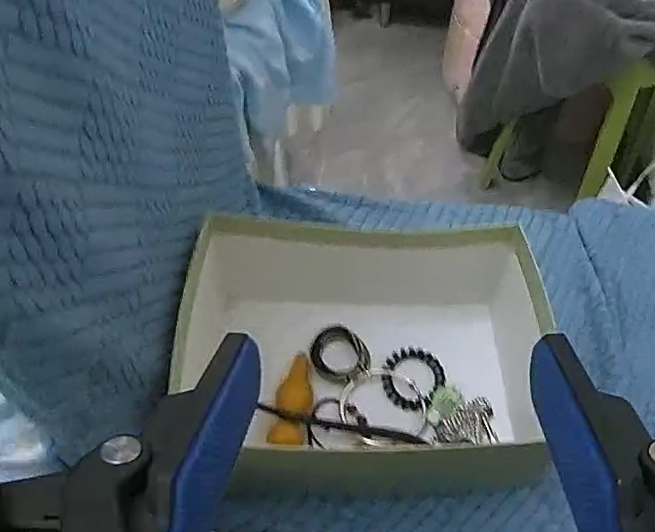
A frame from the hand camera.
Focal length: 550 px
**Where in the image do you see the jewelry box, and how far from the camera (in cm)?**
x=365, y=256, 42.3 centimeters

